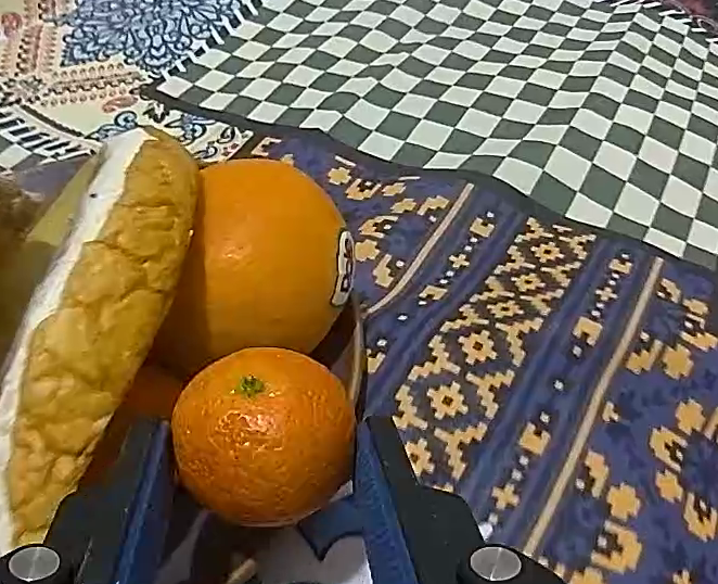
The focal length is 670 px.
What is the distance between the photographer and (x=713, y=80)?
11.58 inches

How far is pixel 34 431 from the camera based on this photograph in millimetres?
109

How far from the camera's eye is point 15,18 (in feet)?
1.17

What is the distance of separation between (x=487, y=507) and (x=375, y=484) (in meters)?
0.07

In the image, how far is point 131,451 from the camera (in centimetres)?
10.3

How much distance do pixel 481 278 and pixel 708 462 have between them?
0.297 feet

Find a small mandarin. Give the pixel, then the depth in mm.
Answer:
(266, 447), 108 mm

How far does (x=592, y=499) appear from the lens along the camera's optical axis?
0.15 metres

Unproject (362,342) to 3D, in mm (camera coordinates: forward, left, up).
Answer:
(177, -1, -13)

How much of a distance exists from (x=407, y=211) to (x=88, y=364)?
14.2cm

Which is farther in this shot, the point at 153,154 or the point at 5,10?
the point at 5,10

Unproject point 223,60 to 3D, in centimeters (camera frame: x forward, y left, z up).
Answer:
(32.6, 6.7, 11.9)

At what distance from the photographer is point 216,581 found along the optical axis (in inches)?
5.11

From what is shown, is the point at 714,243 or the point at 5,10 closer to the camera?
the point at 714,243

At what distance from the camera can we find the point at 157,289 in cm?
12.9

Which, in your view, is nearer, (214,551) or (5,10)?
(214,551)

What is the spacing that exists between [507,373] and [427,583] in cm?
10.3

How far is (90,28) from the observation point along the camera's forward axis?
0.34 m
